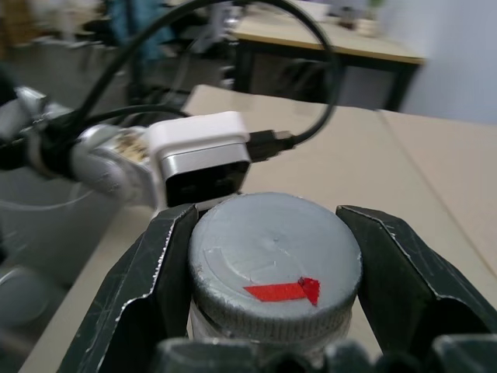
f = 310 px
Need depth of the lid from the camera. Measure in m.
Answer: 0.076 meters
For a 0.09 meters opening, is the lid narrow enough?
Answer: yes
